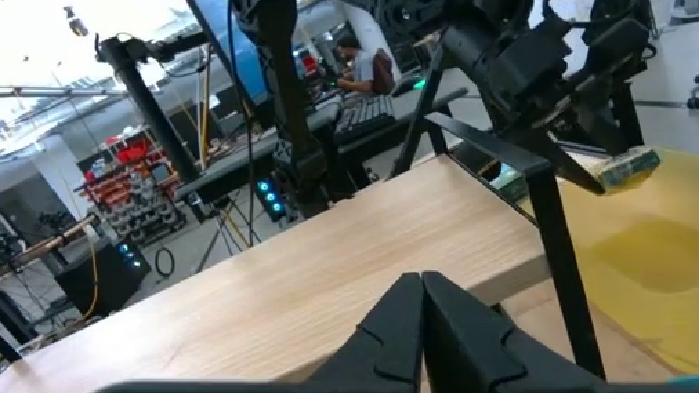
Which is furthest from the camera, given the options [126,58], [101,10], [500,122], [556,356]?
[101,10]

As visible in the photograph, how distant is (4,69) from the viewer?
3.95m

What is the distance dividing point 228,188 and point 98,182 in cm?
374.8

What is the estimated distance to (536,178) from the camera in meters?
0.20

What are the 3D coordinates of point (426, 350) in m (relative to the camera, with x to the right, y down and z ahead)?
(0.016, 0.032, 0.090)

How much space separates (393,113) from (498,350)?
41.99 inches

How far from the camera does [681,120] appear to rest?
88.78 inches

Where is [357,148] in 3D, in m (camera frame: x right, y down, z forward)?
(0.021, -0.116, 1.090)

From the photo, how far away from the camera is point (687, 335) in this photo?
0.801 ft

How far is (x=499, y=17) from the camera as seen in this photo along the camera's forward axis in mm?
379

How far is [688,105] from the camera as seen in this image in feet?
7.73

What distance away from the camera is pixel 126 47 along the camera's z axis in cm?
109.1

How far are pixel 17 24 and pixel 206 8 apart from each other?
3910 mm

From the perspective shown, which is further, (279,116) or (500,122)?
(279,116)

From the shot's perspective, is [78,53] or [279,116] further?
[78,53]

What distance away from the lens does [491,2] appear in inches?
14.74

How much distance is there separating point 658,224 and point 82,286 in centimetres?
431.8
